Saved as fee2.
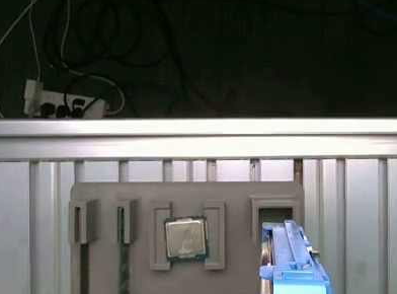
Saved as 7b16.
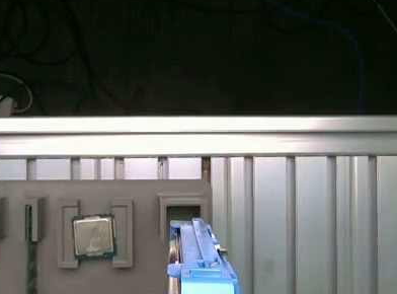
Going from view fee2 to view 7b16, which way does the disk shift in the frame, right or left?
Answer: left
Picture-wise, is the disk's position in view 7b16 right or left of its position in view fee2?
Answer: left
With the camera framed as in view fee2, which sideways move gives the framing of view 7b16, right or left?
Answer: right
